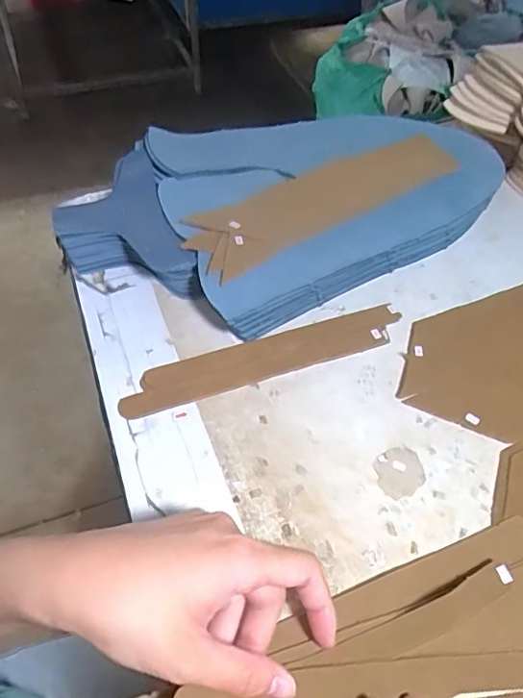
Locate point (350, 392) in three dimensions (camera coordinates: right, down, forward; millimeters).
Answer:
(61, 30, 379)

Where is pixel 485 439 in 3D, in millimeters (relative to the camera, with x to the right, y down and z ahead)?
(146, 59, 358)

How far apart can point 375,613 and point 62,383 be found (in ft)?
4.059

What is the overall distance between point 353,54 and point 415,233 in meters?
0.853

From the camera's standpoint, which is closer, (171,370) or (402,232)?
(171,370)

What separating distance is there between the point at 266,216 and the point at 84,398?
1053mm

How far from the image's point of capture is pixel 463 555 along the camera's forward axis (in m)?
0.309

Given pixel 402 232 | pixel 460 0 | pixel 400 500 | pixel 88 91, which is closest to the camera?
pixel 400 500

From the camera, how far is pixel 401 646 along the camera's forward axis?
0.272 m

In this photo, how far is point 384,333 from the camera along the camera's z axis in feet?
1.345

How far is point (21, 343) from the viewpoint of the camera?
1475 mm

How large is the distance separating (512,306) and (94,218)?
0.333 metres

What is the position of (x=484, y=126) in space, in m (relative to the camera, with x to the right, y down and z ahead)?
(0.207, -0.207, 0.511)

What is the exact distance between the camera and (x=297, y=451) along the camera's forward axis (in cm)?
35.0

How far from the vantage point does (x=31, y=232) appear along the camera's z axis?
175.7 cm

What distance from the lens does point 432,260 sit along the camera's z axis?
18.25 inches

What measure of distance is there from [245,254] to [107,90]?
2144 millimetres

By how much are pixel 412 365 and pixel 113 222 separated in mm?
250

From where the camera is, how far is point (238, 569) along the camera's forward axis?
246 mm

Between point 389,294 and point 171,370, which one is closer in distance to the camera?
point 171,370

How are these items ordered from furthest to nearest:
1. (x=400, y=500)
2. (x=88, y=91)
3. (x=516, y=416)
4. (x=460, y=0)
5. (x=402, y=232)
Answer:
1. (x=88, y=91)
2. (x=460, y=0)
3. (x=402, y=232)
4. (x=516, y=416)
5. (x=400, y=500)

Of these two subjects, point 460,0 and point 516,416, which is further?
point 460,0

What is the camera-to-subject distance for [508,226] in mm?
493
